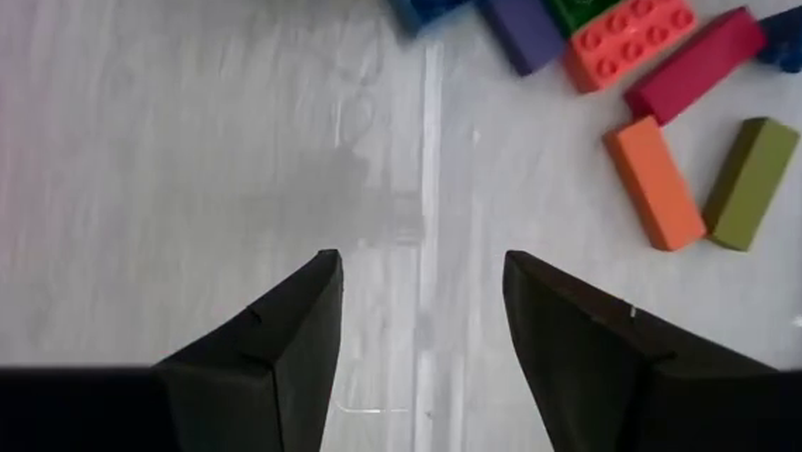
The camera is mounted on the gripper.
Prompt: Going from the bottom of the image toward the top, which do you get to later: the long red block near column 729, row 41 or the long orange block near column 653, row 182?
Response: the long red block

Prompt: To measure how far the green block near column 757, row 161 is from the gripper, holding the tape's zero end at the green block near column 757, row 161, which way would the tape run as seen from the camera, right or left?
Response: left

